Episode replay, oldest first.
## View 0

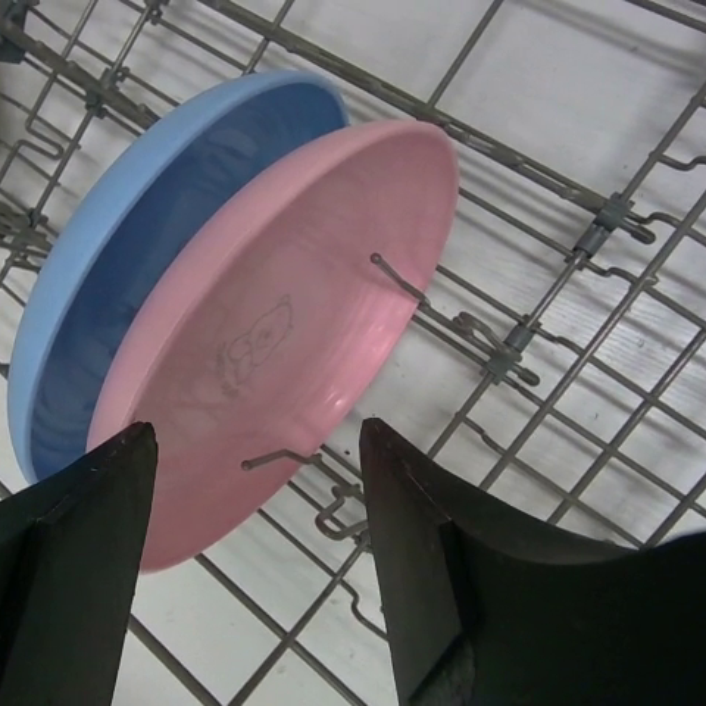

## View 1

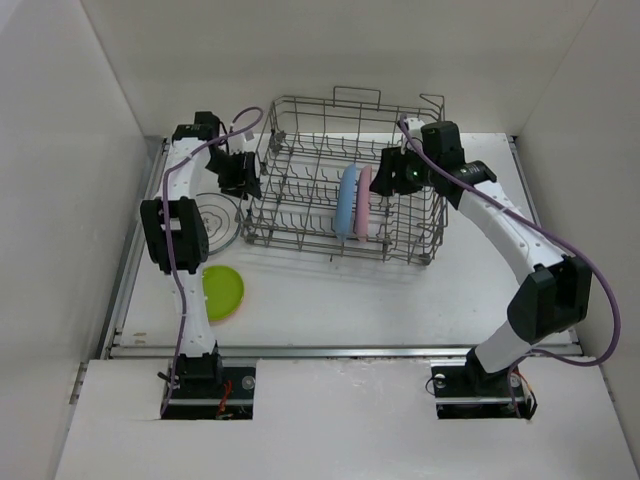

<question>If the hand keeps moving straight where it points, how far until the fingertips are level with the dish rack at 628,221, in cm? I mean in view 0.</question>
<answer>approximately 16.1 centimeters</answer>
